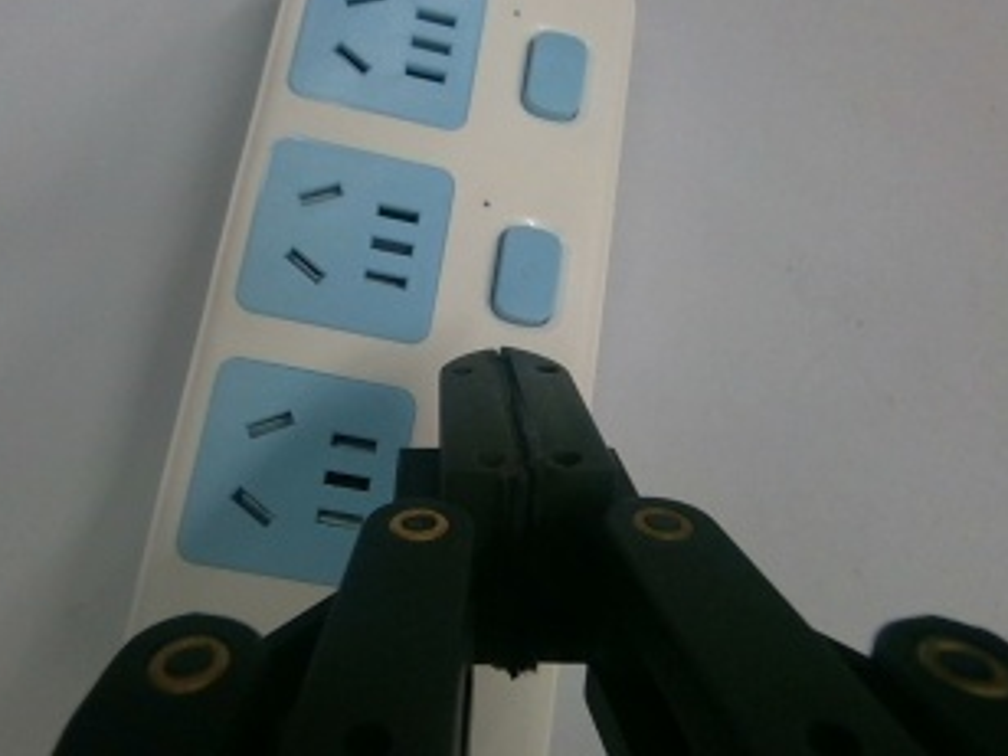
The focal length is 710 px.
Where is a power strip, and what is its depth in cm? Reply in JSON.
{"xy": [414, 243], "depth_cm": 12.9}
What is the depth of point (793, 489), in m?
0.16
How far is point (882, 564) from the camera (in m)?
0.16
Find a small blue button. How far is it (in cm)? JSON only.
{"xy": [531, 247], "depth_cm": 13.2}
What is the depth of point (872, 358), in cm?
17.3
